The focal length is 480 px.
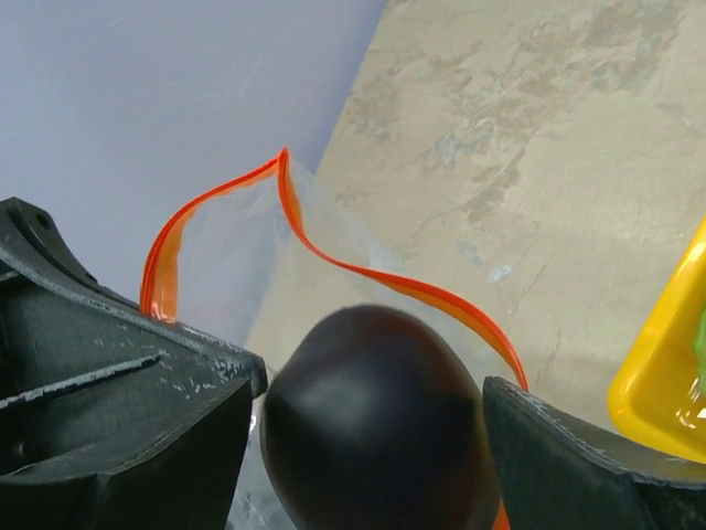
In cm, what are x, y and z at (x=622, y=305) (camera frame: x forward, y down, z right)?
(30.0, 2.6, 17.4)

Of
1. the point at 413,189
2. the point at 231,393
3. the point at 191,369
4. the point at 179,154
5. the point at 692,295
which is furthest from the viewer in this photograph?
the point at 179,154

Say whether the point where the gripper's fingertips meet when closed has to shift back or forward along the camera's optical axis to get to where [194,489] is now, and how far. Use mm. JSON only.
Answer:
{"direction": "back", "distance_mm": 42}

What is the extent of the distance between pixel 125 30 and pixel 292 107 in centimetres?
20.3

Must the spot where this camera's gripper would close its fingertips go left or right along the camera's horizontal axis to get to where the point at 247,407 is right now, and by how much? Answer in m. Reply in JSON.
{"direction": "left", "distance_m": 0.035}

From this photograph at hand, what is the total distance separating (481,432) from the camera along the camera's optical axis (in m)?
0.144

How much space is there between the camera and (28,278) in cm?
15.9

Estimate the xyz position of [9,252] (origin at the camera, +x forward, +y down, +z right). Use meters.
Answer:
(0.154, -0.004, -0.109)

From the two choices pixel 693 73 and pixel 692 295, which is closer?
pixel 692 295

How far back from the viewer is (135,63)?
51.4cm

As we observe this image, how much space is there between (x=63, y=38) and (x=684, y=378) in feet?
1.909

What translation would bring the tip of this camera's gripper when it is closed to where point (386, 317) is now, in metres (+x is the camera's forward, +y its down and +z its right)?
(0.010, -0.021, 0.008)

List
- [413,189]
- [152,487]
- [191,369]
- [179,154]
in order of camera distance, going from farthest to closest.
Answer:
1. [179,154]
2. [413,189]
3. [191,369]
4. [152,487]

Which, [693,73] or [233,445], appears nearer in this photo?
[233,445]

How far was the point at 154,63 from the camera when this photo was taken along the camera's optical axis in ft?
1.722

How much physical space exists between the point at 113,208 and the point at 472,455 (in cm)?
50.2

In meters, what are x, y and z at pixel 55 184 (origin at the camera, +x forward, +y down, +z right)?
(0.494, -0.081, -0.302)

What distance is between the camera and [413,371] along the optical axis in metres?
0.141

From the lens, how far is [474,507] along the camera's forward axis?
140 millimetres

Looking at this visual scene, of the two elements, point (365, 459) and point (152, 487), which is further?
point (365, 459)

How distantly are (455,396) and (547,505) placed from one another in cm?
5.1

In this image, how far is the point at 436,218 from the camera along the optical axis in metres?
0.448

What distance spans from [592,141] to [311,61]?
0.398 m

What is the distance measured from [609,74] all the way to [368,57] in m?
0.350

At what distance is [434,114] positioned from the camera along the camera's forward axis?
1.643 feet

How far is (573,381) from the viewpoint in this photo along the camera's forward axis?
1.008 ft

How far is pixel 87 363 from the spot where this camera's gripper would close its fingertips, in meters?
0.091
